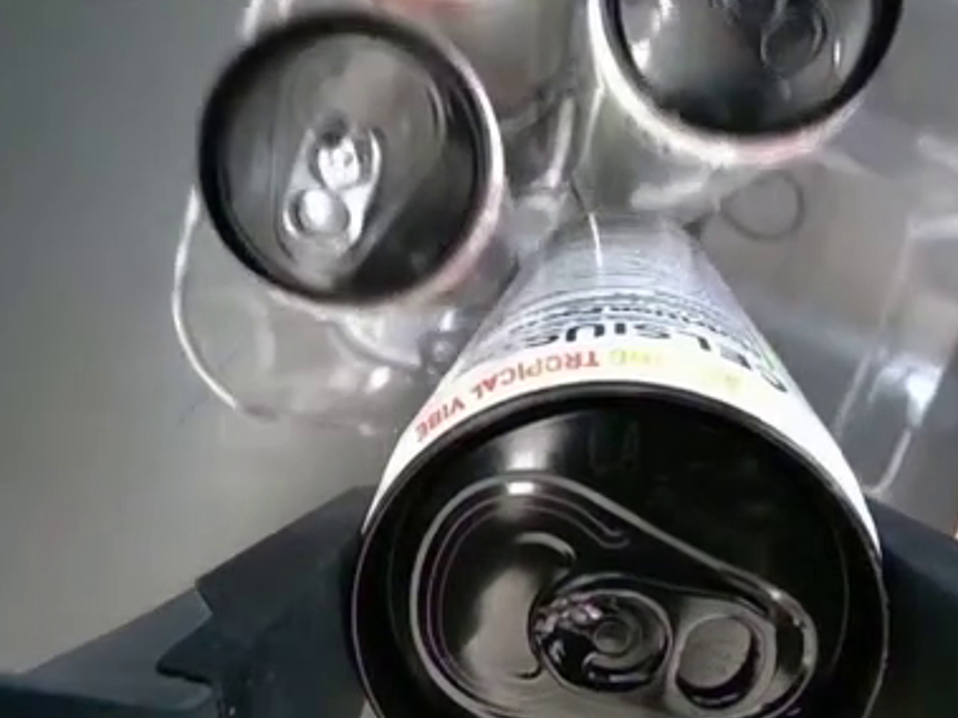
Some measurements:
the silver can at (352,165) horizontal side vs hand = left
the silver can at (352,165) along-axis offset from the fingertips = 6.2 centimeters
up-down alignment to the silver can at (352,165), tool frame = 4.2 centimeters up
